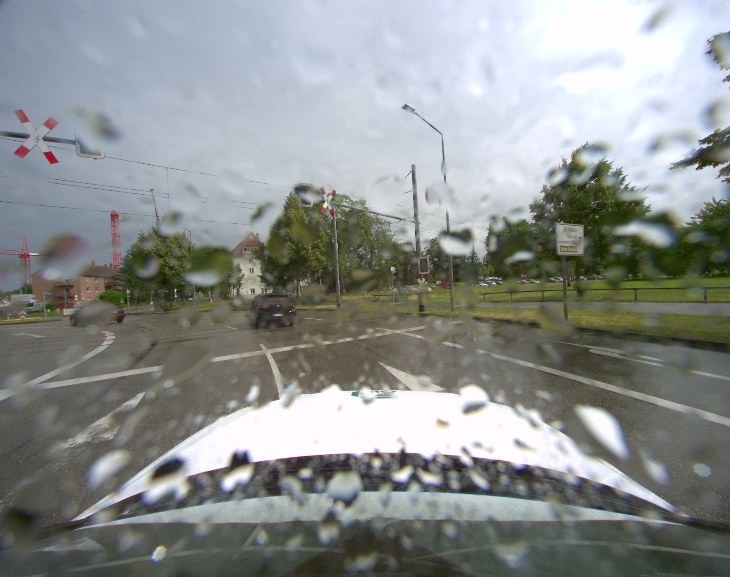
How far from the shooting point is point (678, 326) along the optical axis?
24.3ft

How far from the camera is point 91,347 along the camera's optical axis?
29.7ft

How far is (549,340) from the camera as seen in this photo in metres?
7.00

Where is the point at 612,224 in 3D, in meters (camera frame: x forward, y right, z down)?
(16.81, 14.89, -3.75)

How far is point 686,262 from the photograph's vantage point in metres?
37.2

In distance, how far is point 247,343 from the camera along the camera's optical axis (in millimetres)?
10984

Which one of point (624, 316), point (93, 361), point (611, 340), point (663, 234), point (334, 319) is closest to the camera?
point (611, 340)

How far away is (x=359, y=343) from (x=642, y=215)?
18.6 metres

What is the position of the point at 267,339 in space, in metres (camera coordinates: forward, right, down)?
(11.07, -4.17, 2.11)

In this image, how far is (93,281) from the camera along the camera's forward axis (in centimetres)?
7582

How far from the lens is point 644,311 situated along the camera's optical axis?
10.4m

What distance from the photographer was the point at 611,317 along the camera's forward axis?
9.66m

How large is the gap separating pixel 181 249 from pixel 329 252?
20273 millimetres

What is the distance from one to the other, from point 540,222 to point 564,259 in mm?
3229

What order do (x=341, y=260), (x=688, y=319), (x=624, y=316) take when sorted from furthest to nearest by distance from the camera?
(x=341, y=260) > (x=624, y=316) > (x=688, y=319)

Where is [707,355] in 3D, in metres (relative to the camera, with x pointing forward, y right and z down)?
(5.15, 6.37, 1.27)

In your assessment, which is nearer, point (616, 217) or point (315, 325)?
point (315, 325)

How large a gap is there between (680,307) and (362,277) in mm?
35804

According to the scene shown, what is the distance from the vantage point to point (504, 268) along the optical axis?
79420 mm

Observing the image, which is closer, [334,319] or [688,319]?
[688,319]

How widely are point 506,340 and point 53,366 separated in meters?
11.2

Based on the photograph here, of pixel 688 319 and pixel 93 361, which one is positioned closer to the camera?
pixel 93 361

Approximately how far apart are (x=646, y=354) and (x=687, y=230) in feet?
144
